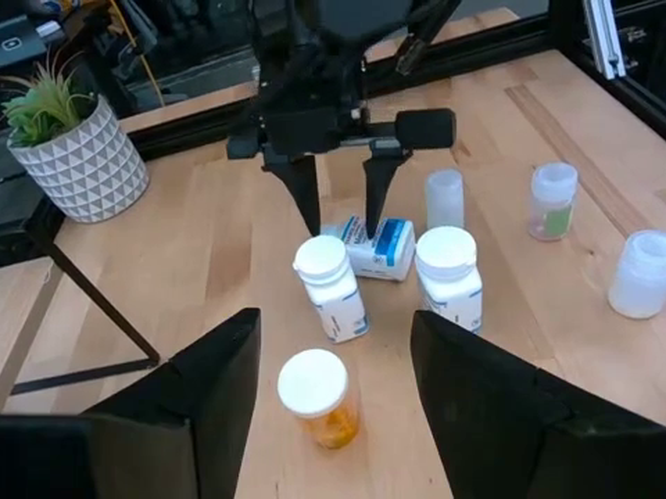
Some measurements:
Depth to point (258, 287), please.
Maybe 44.5 cm.
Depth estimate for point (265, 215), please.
I'd say 52.5 cm.
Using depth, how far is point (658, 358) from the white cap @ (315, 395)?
Straight line: 23.3 cm.
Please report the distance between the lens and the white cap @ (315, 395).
27.9 cm.
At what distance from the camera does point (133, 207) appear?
Around 60.3 cm.
